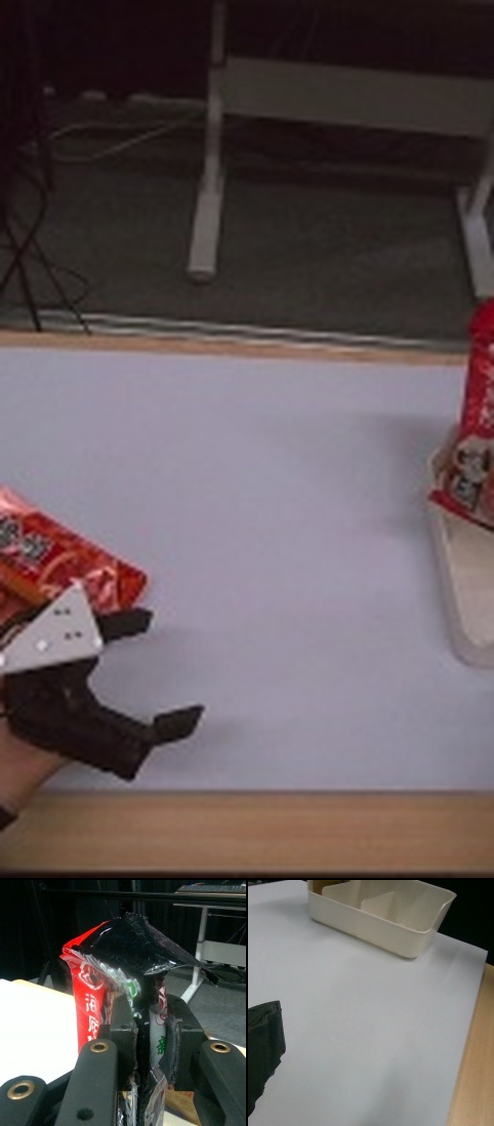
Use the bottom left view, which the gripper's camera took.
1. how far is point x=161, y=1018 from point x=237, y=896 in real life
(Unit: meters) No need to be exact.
Estimated: 1.02 m.
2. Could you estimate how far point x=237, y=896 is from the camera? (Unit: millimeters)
The camera is 896 mm from point x=237, y=896.
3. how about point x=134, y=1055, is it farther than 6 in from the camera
No.
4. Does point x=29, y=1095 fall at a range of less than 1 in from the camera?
No.
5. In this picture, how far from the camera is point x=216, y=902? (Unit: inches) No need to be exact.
I'd say 37 in.
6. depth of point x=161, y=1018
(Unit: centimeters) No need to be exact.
That's 9 cm.
